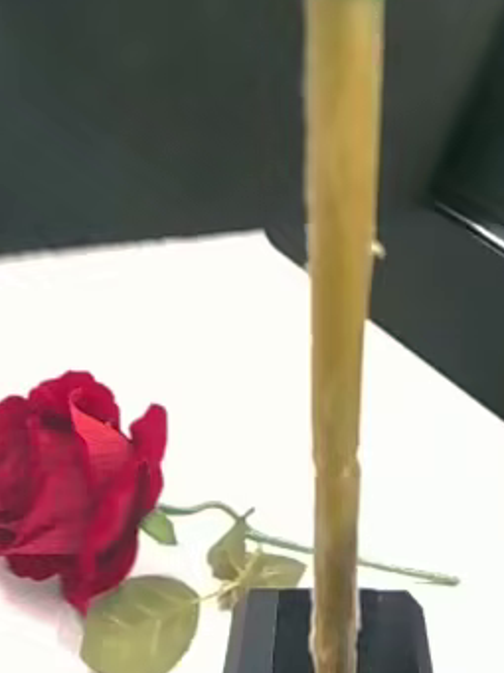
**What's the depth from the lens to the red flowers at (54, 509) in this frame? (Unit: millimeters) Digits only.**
320

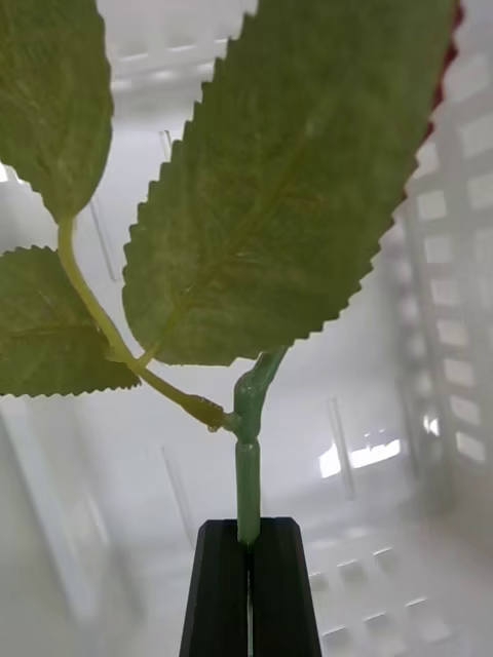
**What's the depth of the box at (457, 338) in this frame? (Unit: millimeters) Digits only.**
233

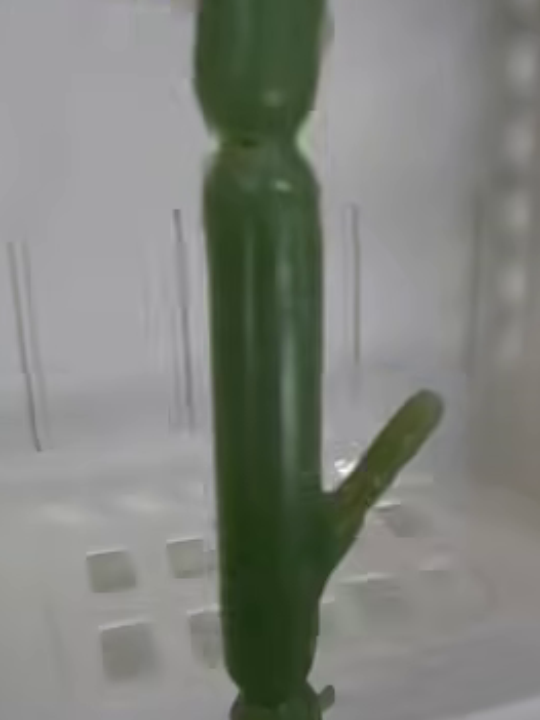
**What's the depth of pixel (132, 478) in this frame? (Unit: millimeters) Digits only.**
270

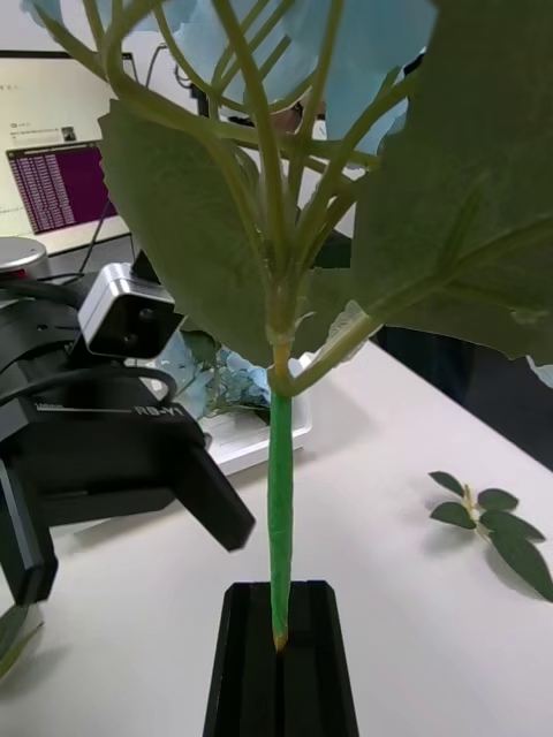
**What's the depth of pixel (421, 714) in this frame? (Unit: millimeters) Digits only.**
333

